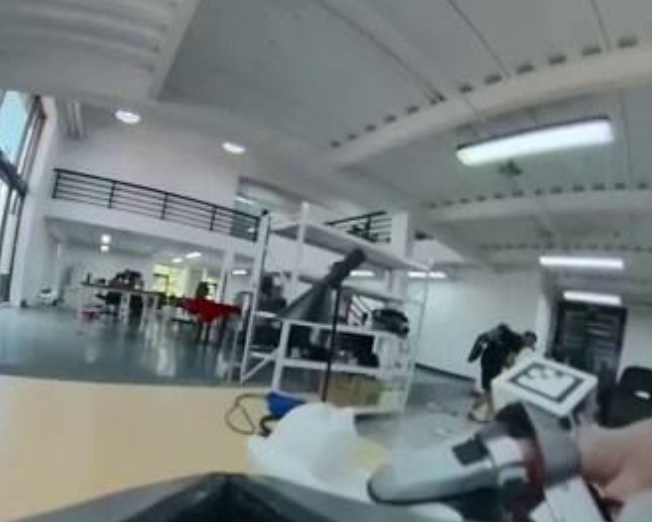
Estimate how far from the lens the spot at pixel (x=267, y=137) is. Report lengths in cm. 281.7
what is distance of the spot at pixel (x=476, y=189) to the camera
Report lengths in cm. 372.6
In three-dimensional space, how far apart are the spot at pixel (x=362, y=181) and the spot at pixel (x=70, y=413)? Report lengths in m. 3.571
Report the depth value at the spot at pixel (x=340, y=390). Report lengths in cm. 286.8
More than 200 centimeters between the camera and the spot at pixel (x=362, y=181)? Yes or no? Yes
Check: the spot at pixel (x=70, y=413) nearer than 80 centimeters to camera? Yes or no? Yes
